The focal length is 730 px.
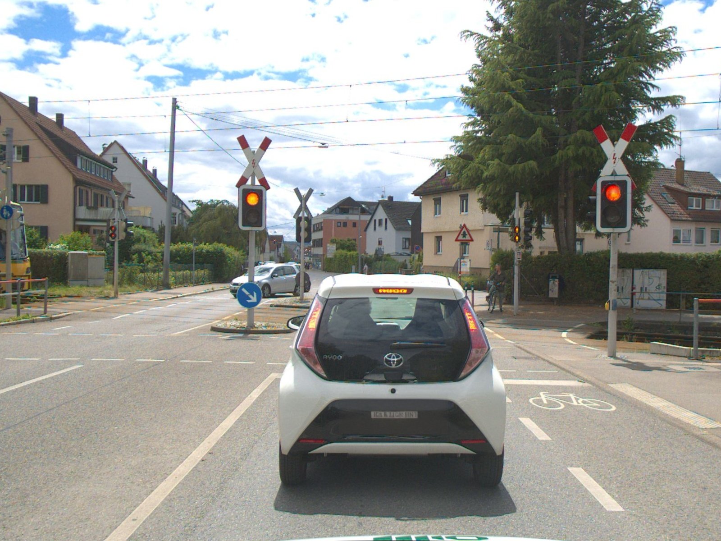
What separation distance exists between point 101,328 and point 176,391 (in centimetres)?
976

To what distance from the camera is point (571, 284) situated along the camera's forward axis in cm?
2754

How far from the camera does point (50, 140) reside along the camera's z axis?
57.1m

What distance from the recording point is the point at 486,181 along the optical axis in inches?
1080

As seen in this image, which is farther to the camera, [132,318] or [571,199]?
[571,199]

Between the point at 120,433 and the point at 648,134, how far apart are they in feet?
75.7

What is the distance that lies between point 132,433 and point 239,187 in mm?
10894

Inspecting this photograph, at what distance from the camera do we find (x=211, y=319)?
21.5m

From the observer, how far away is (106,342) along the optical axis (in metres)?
14.7

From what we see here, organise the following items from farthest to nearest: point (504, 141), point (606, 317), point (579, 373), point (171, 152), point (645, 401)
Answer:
point (171, 152) > point (504, 141) > point (606, 317) > point (579, 373) > point (645, 401)

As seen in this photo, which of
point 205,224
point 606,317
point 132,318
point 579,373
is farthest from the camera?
point 205,224

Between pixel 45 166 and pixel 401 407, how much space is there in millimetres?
55046

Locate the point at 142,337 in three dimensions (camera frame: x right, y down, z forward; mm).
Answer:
(-4621, 1352, 15667)

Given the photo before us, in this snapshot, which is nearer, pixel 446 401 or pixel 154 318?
pixel 446 401

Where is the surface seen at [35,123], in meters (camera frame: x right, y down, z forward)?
(-24.91, -10.72, 56.91)

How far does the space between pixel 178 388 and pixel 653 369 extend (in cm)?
741

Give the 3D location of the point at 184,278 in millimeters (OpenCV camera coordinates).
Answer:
(-10779, 448, 45295)

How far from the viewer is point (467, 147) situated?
27.7m

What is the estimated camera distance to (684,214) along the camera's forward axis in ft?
188

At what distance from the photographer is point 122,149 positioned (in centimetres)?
8051

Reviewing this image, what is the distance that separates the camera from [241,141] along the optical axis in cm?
1723

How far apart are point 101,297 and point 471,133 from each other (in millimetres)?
16672

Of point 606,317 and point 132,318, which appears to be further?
point 606,317
